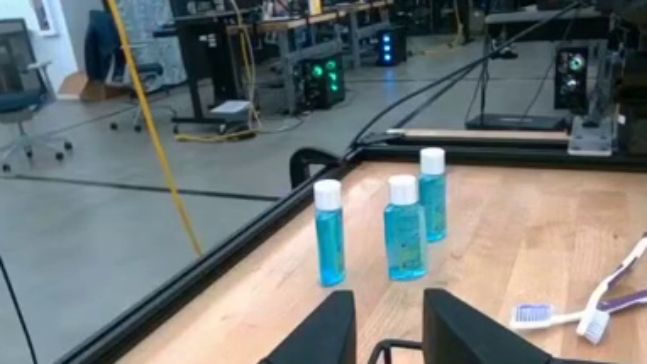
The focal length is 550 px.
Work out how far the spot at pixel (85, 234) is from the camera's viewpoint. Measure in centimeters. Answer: 293.0 centimeters.
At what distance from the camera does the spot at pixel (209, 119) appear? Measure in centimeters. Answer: 466.8 centimeters.
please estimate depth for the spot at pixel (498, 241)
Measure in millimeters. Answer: 524 millimeters.
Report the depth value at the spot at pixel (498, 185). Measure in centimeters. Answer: 66.0 centimeters.
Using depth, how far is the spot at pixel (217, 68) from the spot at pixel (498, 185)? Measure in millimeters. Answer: 4537 millimeters.
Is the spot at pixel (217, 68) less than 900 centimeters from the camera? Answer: Yes.
